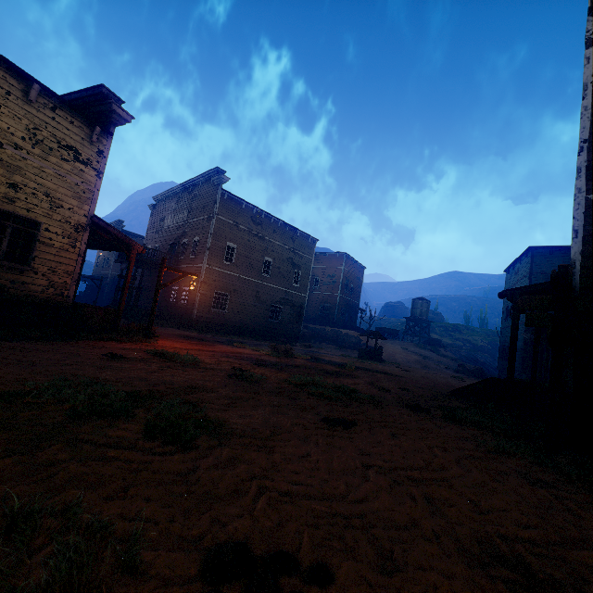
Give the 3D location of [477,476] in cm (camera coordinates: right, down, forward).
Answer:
(208, 207, 340)

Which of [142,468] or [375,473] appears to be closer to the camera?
[142,468]

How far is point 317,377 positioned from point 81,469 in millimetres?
6929

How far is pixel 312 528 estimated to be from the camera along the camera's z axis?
7.20 feet

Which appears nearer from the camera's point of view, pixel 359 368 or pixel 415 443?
pixel 415 443

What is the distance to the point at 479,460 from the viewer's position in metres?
3.94

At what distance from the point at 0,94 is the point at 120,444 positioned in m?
10.5

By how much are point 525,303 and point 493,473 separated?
369 cm

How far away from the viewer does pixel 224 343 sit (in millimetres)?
16500

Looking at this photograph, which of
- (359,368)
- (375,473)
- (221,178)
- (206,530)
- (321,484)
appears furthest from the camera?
(221,178)

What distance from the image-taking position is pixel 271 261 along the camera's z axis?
2717 centimetres

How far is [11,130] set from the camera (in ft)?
27.1

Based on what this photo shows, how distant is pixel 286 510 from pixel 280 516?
3.8 inches

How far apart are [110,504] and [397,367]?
18.7 metres

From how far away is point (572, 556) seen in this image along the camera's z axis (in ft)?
7.26

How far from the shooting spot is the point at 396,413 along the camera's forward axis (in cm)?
621

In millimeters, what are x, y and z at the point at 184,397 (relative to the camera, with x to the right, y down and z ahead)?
(-1883, 1695, 5000)

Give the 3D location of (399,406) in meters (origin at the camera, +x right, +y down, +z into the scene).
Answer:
(2.49, 2.64, 7.13)

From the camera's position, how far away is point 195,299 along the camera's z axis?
874 inches

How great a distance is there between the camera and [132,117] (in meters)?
10.9

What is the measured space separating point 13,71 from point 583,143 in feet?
46.9

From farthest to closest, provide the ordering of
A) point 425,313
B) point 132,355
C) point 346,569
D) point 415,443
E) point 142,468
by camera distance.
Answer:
point 425,313 → point 132,355 → point 415,443 → point 142,468 → point 346,569

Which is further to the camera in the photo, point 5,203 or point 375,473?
point 5,203
